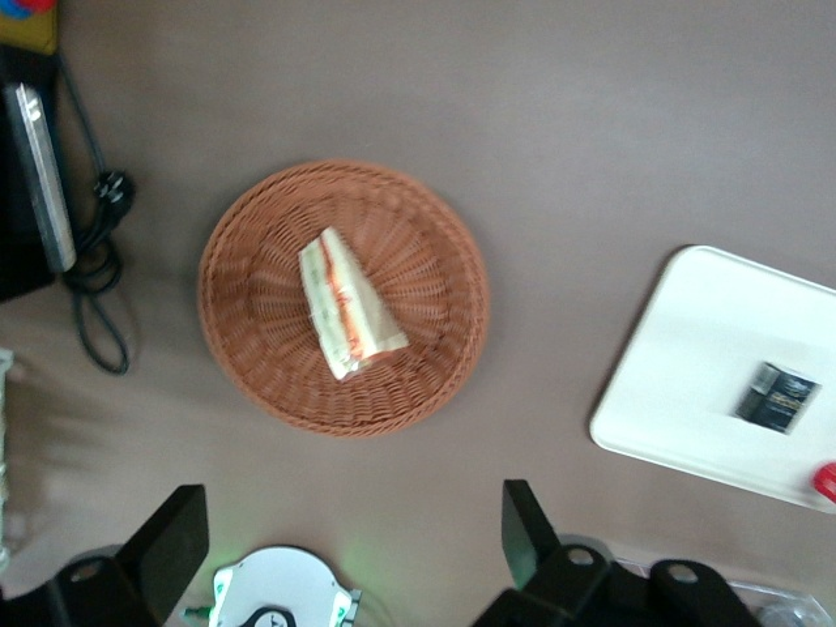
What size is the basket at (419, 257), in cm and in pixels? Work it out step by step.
True span ≈ 28.8 cm
Opposite edges: (199, 299), (487, 299)
Span in the image = 487 - 199 = 288 px
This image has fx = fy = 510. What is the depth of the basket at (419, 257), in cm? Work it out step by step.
Distance = focal length * true span / span in the image = 510 * 28.8 / 288 = 51.0 cm
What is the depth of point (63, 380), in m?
0.60
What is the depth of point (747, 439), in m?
0.63
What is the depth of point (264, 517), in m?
0.66
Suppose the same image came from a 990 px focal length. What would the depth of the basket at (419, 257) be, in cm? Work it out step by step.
Distance = focal length * true span / span in the image = 990 * 28.8 / 288 = 99.0 cm
